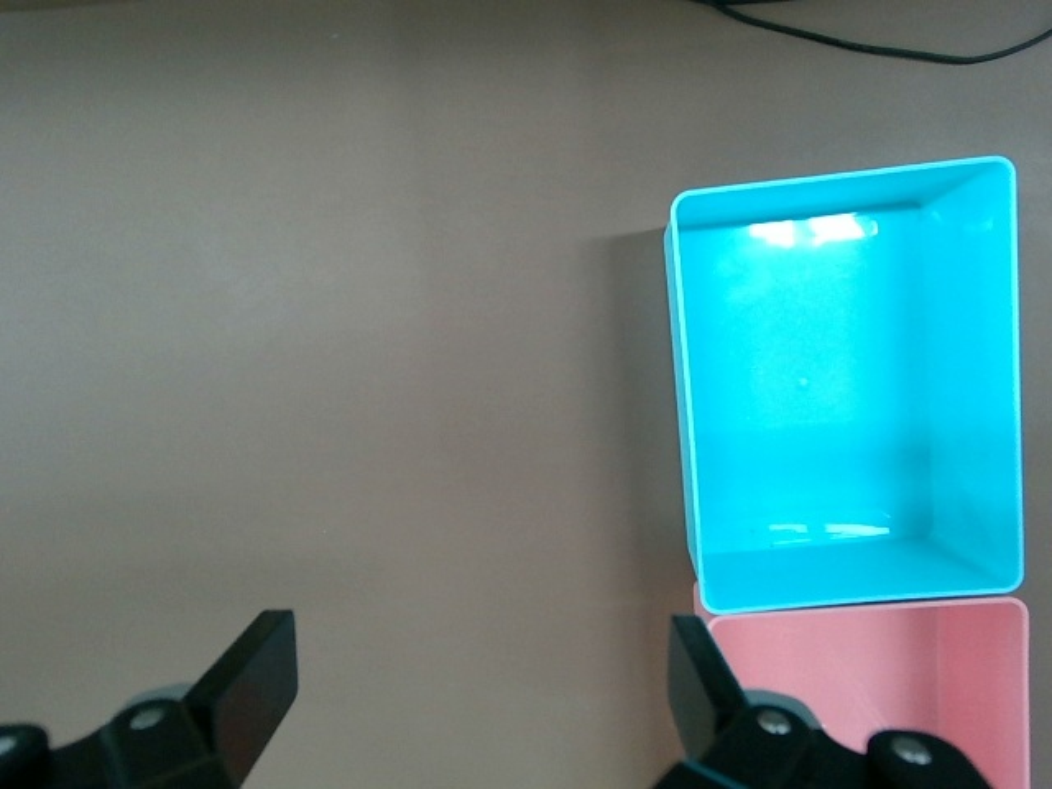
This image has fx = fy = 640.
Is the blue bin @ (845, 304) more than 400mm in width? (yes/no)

no

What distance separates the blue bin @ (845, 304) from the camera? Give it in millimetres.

544

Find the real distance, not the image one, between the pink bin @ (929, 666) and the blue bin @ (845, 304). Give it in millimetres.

336

